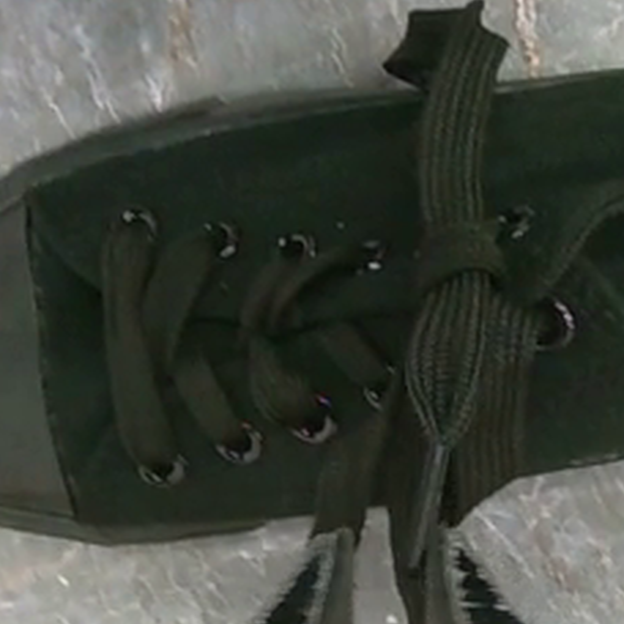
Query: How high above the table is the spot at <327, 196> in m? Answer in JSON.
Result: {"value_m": 0.036}
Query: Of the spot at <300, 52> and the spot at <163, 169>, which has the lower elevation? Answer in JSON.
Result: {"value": "spot at <300, 52>"}
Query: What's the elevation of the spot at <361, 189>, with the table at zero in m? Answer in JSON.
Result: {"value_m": 0.037}
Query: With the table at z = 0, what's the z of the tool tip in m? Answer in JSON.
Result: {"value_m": 0.092}
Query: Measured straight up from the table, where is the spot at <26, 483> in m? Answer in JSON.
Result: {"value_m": 0.044}
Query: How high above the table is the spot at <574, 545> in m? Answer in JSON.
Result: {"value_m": 0.000}
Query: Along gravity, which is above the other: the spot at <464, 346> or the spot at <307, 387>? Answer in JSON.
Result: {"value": "spot at <464, 346>"}
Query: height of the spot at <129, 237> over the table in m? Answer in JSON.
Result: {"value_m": 0.043}
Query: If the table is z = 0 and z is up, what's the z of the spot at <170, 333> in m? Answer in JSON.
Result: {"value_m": 0.048}
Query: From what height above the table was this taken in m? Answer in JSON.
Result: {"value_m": 0.235}
